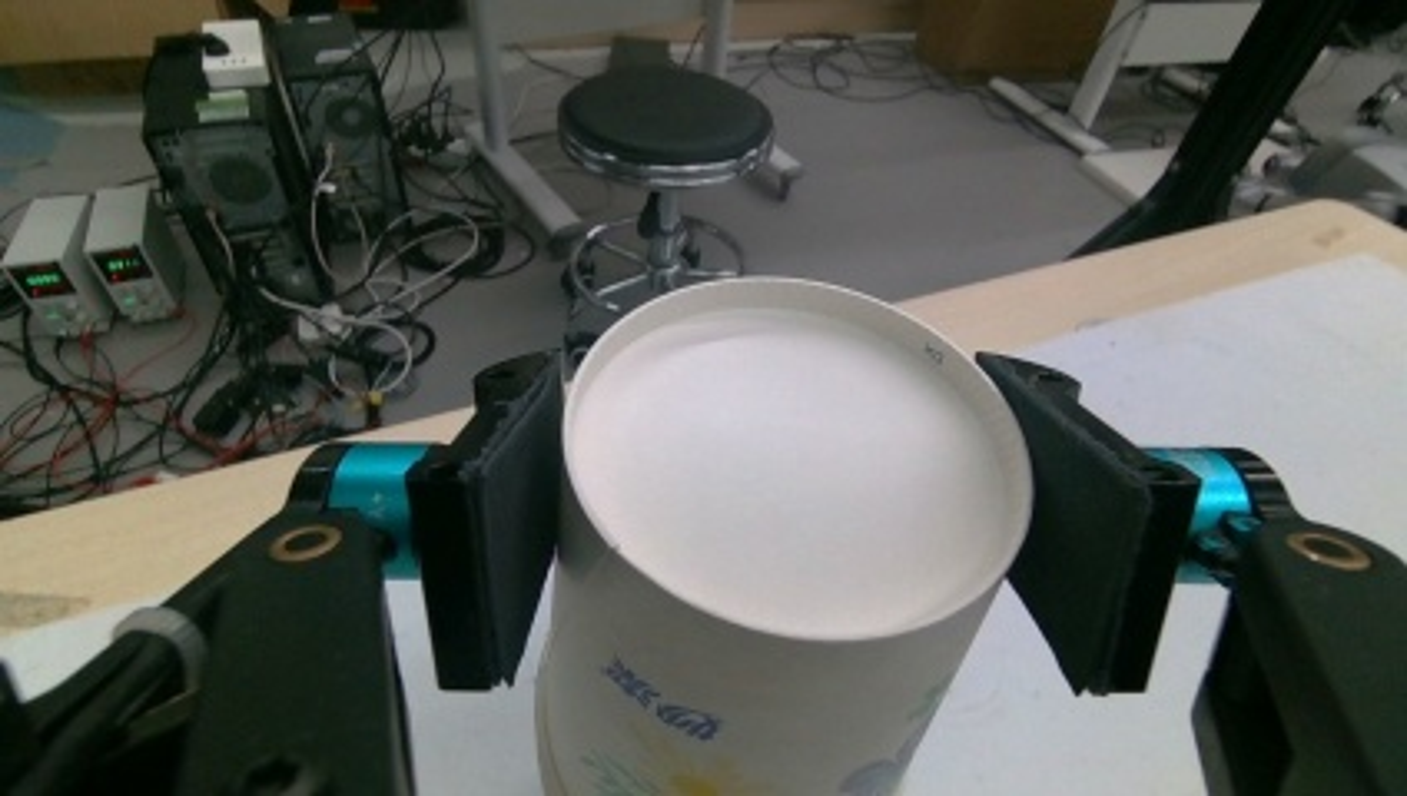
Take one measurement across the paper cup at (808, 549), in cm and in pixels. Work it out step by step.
Actual size ≈ 4.6 cm
Edge pixels: (564, 526), (1006, 569)
Size in the image = √((1006 − 564)² + (569 − 526)²) = 444 px
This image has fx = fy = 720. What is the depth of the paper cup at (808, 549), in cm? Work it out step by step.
Distance = focal length × actual size ÷ size in the image = 720 × 4.6 ÷ 444 = 7.5 cm
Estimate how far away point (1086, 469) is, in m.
0.077
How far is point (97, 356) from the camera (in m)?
1.219
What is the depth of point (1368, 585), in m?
0.061
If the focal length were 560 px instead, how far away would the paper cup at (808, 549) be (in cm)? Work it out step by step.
Distance = focal length × actual size ÷ size in the image = 560 × 4.6 ÷ 444 = 5.8 cm
